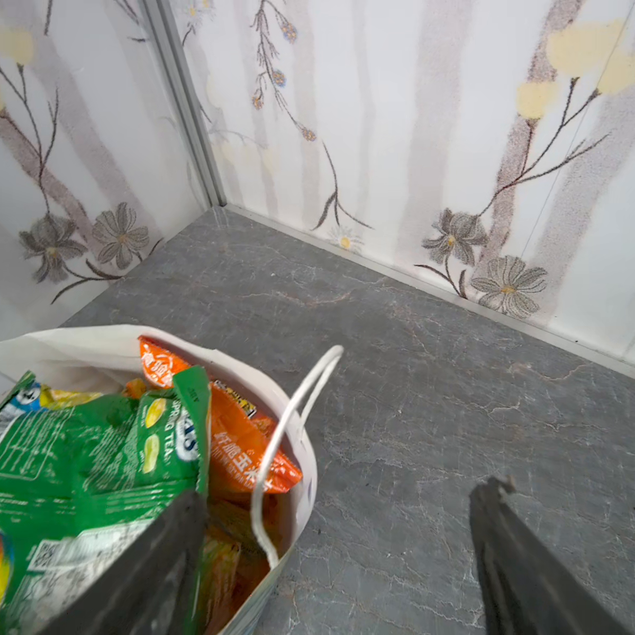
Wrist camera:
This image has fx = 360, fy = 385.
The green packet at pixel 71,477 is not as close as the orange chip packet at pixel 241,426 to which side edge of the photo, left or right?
right

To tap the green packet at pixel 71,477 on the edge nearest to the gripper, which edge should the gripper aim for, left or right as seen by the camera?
right

